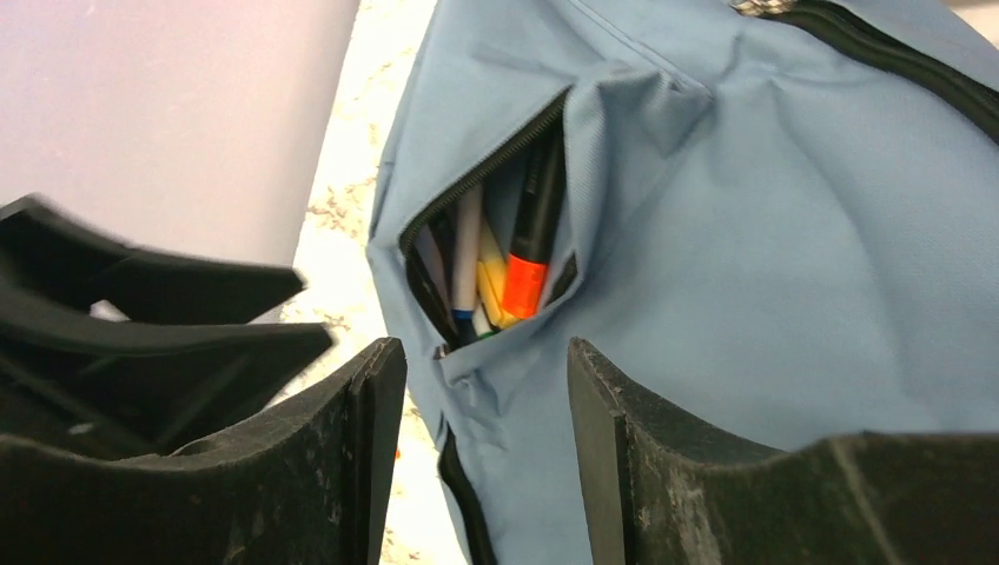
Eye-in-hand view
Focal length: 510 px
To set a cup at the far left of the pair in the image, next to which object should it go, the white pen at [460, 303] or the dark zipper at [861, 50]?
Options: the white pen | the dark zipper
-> the white pen
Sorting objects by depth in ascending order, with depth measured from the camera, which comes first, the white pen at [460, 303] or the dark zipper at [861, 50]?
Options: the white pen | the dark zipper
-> the dark zipper
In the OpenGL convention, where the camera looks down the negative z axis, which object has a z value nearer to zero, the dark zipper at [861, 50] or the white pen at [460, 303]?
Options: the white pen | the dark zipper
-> the dark zipper
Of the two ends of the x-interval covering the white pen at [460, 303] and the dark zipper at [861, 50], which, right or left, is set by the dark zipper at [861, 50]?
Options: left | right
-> right
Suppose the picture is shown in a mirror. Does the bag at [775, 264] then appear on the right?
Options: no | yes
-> no
